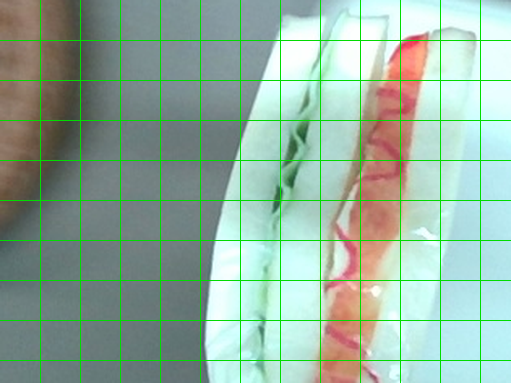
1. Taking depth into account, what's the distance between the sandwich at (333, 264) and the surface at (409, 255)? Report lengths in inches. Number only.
0.6
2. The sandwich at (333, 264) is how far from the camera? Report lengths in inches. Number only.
4.9
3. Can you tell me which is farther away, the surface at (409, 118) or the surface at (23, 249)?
surface at (23, 249)
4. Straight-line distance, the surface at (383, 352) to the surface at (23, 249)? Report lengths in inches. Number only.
12.8
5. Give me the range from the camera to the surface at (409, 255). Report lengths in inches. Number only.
4.9
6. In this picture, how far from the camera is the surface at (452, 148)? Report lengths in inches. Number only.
5.1
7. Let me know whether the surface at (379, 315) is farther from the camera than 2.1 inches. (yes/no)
yes
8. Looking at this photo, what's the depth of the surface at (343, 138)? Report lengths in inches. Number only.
5.3
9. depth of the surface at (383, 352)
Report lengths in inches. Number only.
4.6
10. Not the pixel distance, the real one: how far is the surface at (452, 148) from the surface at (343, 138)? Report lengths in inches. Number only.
0.9
